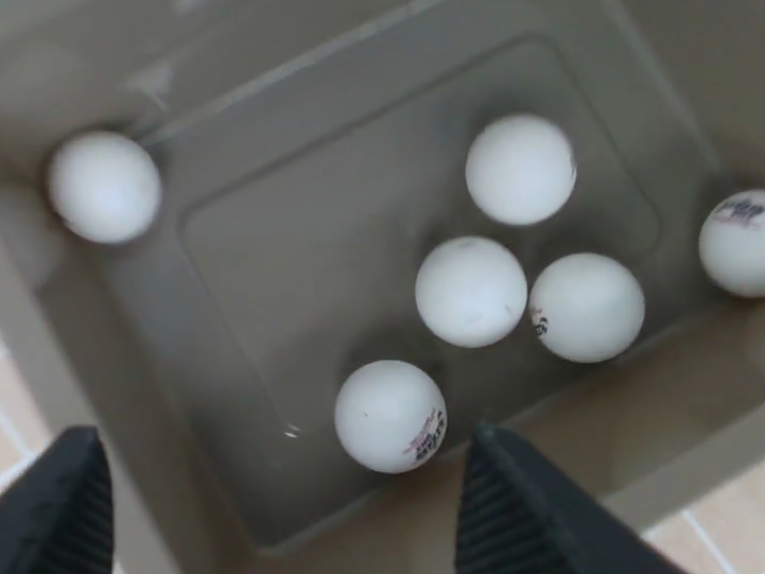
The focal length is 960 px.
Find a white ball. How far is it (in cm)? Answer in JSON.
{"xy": [469, 279], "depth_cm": 33.7}
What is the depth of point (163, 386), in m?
0.358
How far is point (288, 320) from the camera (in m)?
0.368
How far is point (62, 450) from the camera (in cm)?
10.6
